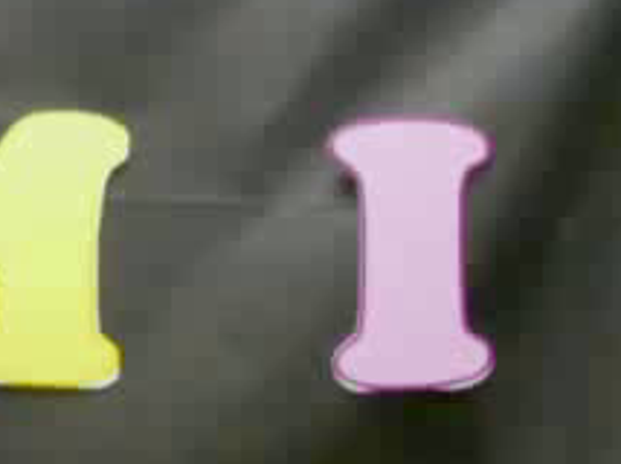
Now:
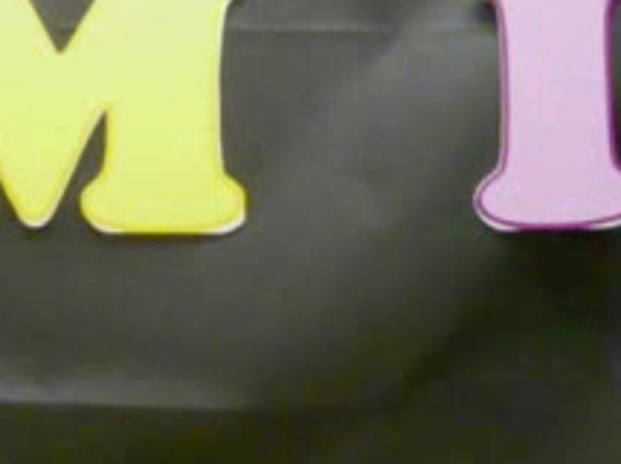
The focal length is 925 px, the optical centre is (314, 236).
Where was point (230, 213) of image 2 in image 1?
[105, 369]
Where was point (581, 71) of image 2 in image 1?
[436, 243]
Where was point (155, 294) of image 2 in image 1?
[34, 440]
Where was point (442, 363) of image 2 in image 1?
out of view
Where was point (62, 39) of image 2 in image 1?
out of view
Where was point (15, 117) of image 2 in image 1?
out of view
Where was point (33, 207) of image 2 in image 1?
out of view
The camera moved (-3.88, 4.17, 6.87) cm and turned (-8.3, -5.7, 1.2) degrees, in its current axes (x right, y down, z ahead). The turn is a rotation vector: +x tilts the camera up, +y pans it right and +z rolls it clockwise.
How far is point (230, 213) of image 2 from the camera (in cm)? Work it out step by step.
Match in image 1: (105, 369)
Lens distortion: too large to triangulate
Depth by eye ≈ 83.2 cm
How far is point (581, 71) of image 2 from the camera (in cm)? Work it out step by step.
Match in image 1: (436, 243)
Lens distortion: too large to triangulate
Depth by eye ≈ 83.9 cm
